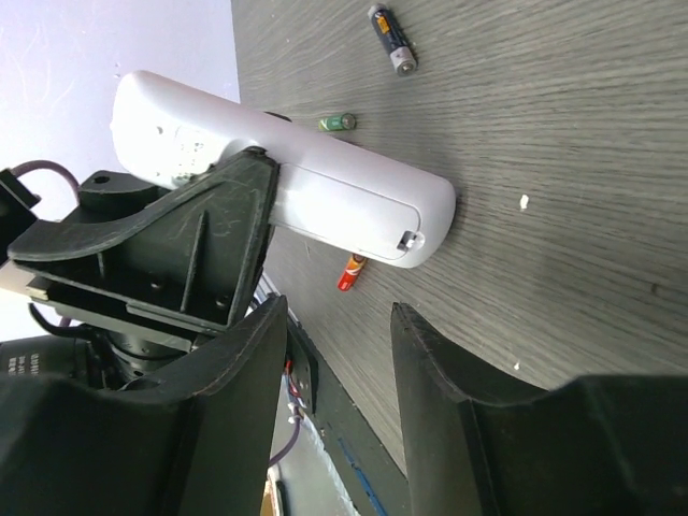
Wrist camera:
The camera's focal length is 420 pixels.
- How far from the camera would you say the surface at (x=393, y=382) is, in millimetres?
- Maybe 261 millimetres.
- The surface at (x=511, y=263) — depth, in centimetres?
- Roughly 15.2 centimetres from the viewpoint.
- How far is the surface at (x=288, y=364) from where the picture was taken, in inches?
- I'd estimate 19.1 inches.
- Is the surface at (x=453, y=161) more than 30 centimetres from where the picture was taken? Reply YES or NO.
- NO.
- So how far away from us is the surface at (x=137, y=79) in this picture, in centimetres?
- I'd estimate 15.6 centimetres.
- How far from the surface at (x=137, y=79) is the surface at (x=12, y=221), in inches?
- Roughly 4.4 inches.
